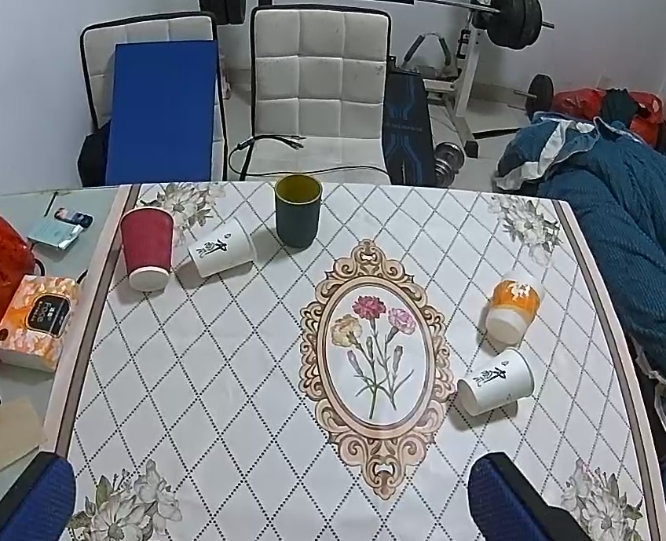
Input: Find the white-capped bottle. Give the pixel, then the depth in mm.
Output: no white-capped bottle in view
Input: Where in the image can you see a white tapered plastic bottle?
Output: can't see any white tapered plastic bottle
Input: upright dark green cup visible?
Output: yes
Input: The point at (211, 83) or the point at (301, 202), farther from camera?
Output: the point at (211, 83)
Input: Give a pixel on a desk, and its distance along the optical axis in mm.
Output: (233, 487), 506 millimetres
